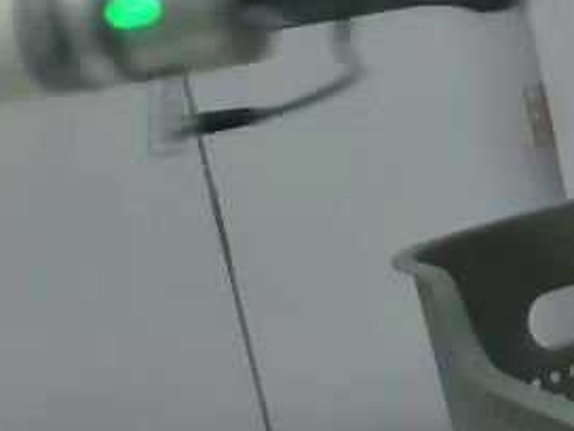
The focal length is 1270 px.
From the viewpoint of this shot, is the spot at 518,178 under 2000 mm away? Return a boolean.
true

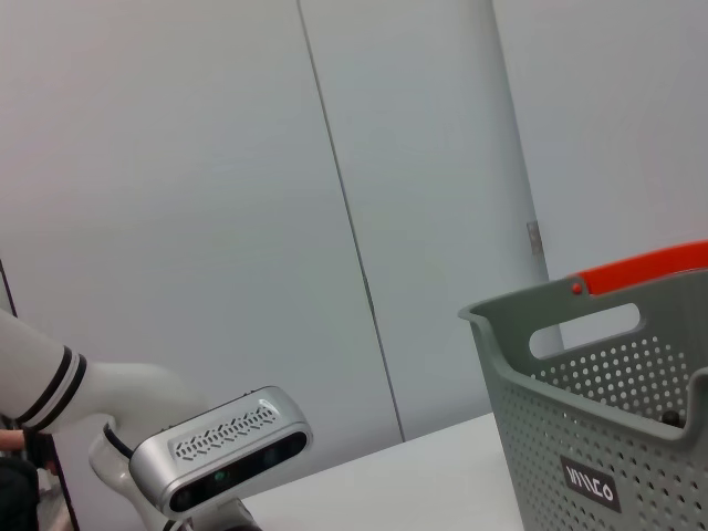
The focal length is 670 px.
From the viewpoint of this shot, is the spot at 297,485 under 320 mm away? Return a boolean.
false

